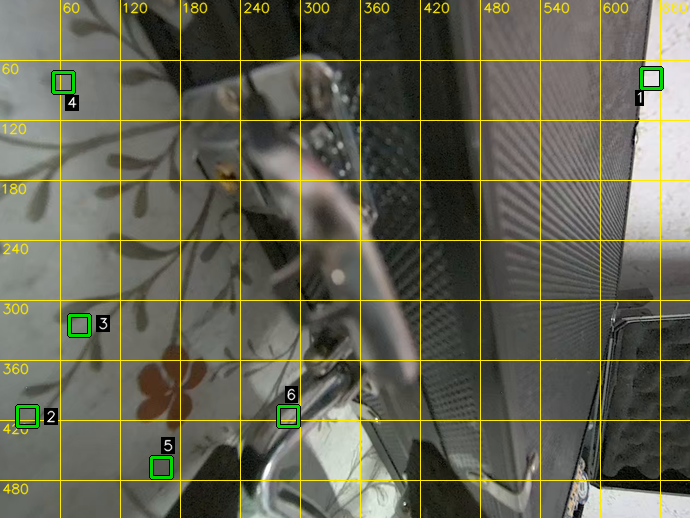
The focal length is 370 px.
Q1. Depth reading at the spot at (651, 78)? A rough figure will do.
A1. 14 inches

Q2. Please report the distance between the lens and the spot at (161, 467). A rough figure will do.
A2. 3 inches

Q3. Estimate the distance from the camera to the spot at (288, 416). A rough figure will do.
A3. 4 inches

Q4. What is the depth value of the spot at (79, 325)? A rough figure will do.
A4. 3 inches

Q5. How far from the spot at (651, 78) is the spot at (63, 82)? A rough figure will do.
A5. 19 inches

